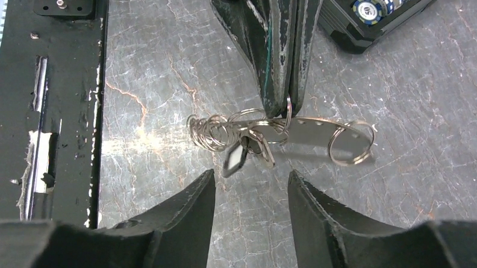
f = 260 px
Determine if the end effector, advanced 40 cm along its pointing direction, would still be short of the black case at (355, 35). no
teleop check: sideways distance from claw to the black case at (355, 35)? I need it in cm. right 13.1 cm
